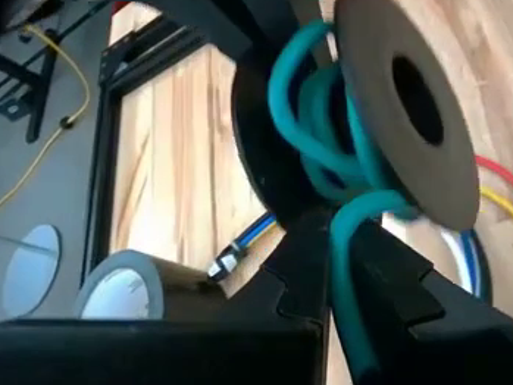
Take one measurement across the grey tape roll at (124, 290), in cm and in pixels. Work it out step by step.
Actual size ≈ 10.4 cm
Edges: (84, 284), (218, 286)
Size in the image = √((218 − 84)² + (286 − 284)²) = 134 px
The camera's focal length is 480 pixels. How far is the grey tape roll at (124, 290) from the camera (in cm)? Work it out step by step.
Distance = focal length × actual size ÷ size in the image = 480 × 10.4 ÷ 134 = 37.3 cm
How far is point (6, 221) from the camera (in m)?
2.418
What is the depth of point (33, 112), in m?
2.702
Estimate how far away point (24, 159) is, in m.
2.600
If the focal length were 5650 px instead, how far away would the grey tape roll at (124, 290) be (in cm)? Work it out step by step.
Distance = focal length × actual size ÷ size in the image = 5650 × 10.4 ÷ 134 = 438.5 cm
